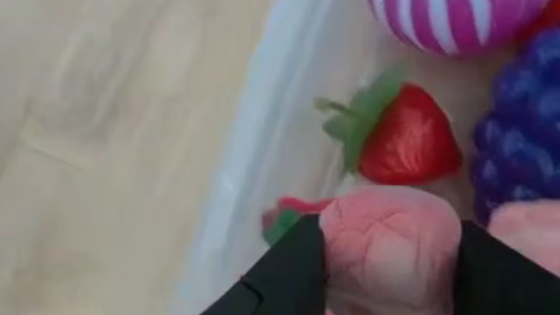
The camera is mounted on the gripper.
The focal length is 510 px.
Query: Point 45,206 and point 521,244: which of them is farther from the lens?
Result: Of the two, point 45,206 and point 521,244, the farther is point 45,206.
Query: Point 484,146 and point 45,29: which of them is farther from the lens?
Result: Of the two, point 484,146 and point 45,29, the farther is point 45,29.
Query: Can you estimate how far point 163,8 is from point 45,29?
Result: The vector from point 45,29 to point 163,8 has a length of 45 mm.
